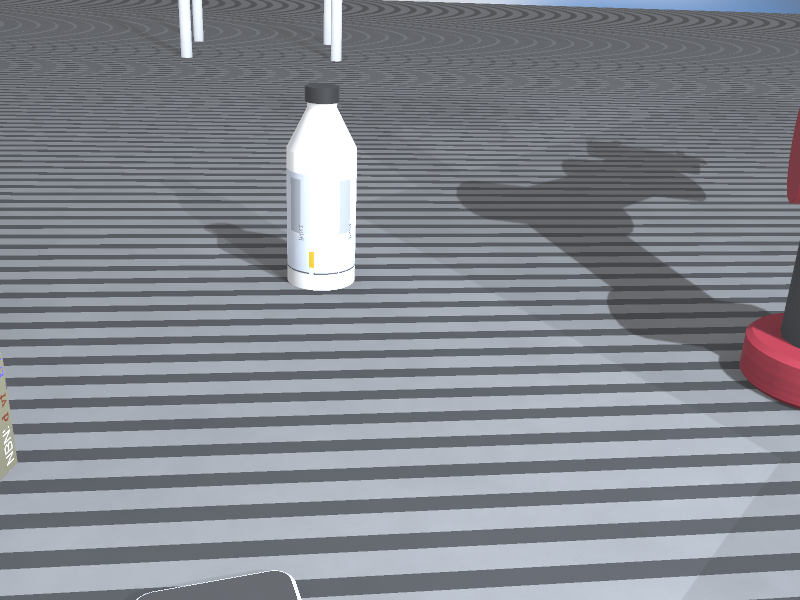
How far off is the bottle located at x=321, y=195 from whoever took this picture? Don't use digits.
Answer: seventy-six centimetres
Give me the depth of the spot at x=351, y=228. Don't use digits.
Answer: seventy-nine centimetres
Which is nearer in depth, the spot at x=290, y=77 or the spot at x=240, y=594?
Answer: the spot at x=240, y=594
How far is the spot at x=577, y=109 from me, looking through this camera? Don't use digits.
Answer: one hundred seventy-five centimetres
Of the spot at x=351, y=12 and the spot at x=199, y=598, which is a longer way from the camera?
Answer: the spot at x=351, y=12
